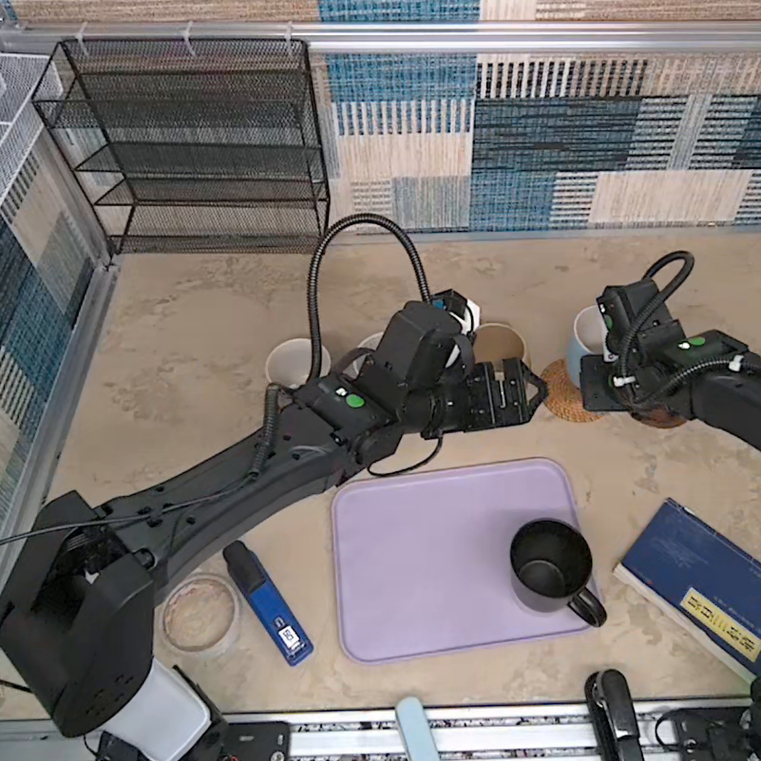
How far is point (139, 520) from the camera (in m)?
0.463
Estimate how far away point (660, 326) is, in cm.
72.4
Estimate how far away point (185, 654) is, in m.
0.810
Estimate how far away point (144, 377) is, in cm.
105.3
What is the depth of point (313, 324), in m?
0.694
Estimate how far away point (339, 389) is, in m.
0.613
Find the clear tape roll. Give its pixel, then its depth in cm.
(200, 611), 85.0 cm
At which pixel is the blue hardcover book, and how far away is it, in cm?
(690, 573), 85.9 cm
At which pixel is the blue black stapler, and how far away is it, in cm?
(288, 623), 80.0 cm
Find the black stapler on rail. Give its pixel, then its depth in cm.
(606, 691), 74.3 cm
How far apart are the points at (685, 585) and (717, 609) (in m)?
0.041
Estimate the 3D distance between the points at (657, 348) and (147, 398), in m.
0.718
